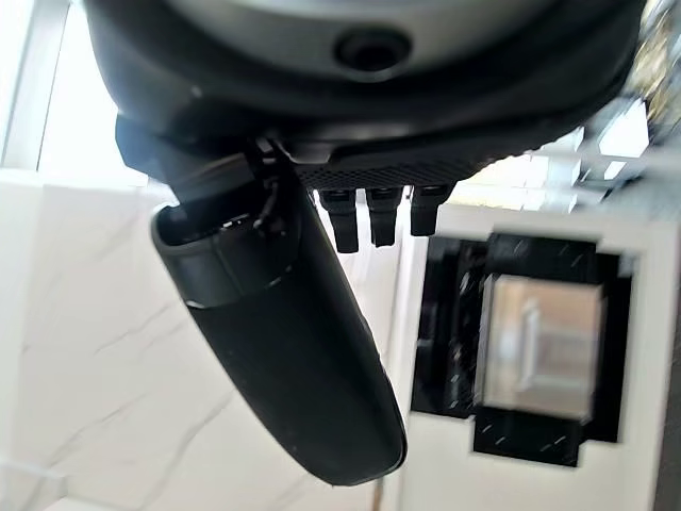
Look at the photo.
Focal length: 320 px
- Could you work out the distance between the surface at column 542, row 21 and the surface at column 165, row 236? In cm, please.
- ~6.8cm.
- the camera and the surface at column 263, row 323 more than 14cm apart?
- No.
- Please report the distance between the lens and the surface at column 402, row 329. In cm, please.
- ~94.7cm.
- How far away does the surface at column 542, row 21 sit from the point where this was shot? In cm, please.
- ~4.1cm.
- Along the viewing direction, how far away is the surface at column 165, row 236? In cm, please.
- ~6.1cm.
- 3cm — is the surface at column 330, row 315 closer than that to the camera?
- No.
